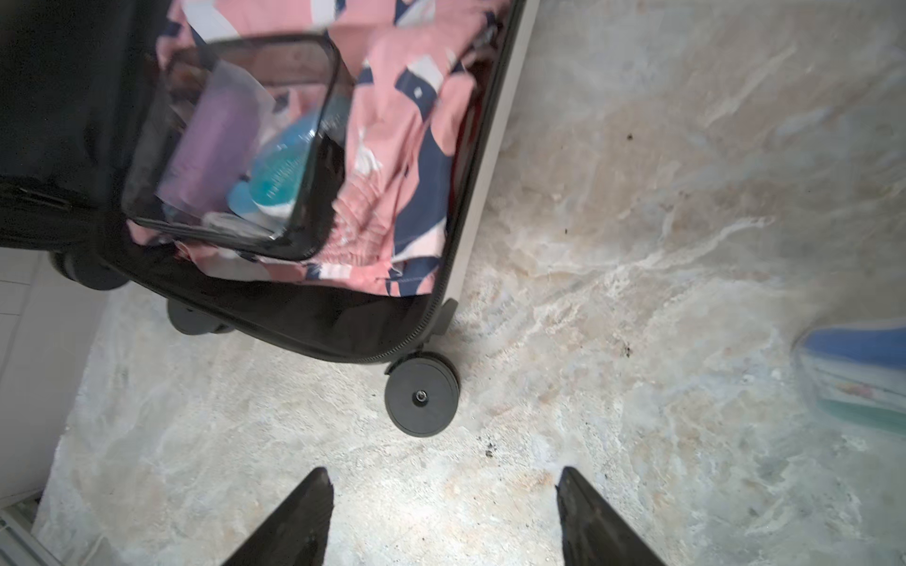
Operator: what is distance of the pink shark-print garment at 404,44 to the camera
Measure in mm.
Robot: Roughly 198 millimeters.
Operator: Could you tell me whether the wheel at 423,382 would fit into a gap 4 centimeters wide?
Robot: No.
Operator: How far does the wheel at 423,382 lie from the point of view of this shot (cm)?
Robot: Roughly 24.4 centimeters.
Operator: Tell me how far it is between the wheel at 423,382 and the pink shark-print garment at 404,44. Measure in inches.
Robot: Roughly 8.4 inches.
